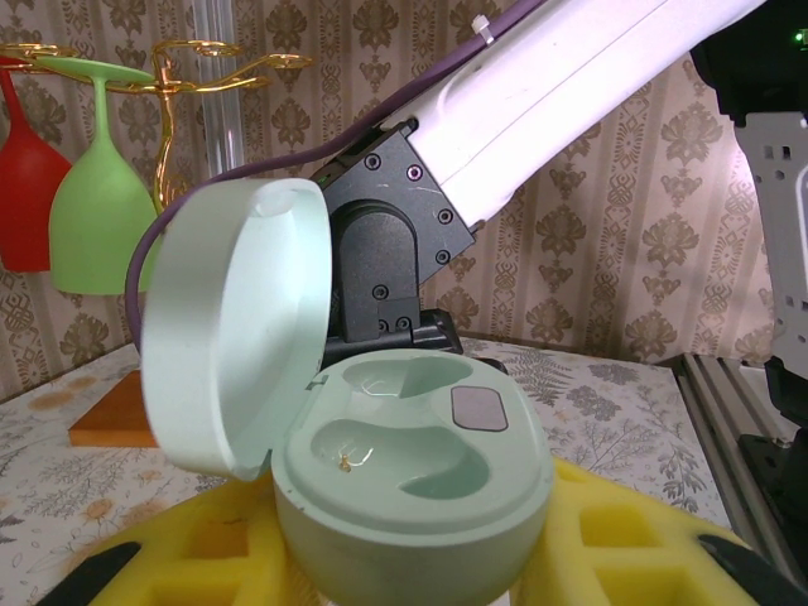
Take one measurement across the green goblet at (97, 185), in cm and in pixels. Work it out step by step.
Actual span: about 16.7 cm
Edges: (95, 62), (99, 293)
Span in the image = sqrt((99 - 95)^2 + (293 - 62)^2) = 231 px
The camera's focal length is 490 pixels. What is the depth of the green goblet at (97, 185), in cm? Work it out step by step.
Distance = focal length * actual span / span in the image = 490 * 16.7 / 231 = 35.4 cm
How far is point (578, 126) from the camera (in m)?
0.211
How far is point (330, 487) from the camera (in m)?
0.065
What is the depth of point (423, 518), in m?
0.060
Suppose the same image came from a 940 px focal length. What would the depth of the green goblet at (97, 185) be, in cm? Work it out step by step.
Distance = focal length * actual span / span in the image = 940 * 16.7 / 231 = 68.0 cm
